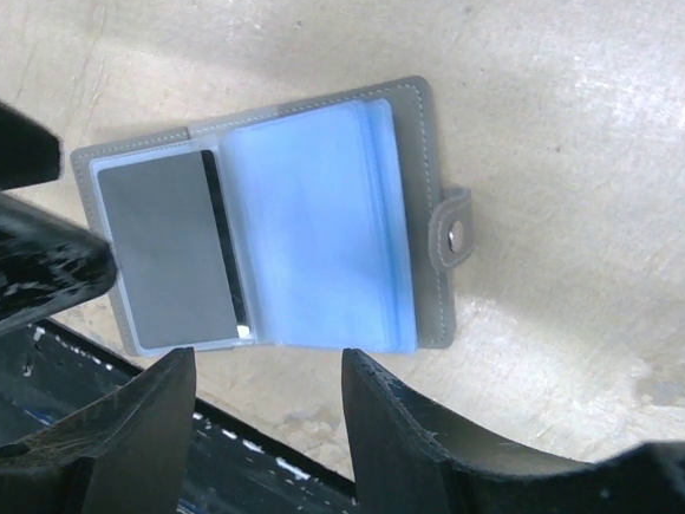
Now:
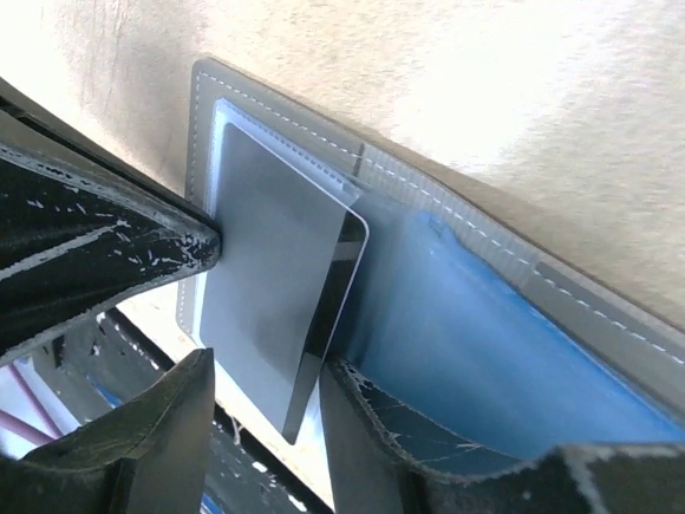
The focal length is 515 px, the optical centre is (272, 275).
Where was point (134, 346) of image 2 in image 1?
[75, 350]
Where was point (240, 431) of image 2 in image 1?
hidden
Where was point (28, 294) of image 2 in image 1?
moved
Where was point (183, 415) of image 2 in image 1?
on the gripper
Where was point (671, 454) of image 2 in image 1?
on the gripper
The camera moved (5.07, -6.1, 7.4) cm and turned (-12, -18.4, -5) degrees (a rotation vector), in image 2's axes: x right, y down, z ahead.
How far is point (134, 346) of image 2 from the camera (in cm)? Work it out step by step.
Same point in image 1: (75, 350)
Lens distortion: small
Without the rotation = (75, 350) rotated by (12, 18.4, 5) degrees = (249, 230)
Parallax in y = 230 − 346 = -116 px
Pixels from centre = 230 − 275 = -45 px
Depth = (focal length × move down − pixels from centre × move ahead) ÷ parallax = (515 × (-6.1) − (-45) × 7.4) ÷ (-116) = (-3141.5 − (-333)) ÷ (-116) = -2808.5 ÷ (-116) = 24.2 cm
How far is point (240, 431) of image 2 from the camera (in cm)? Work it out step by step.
Same point in image 1: hidden, so can't triangulate
Estimated depth ≈ 21.1 cm
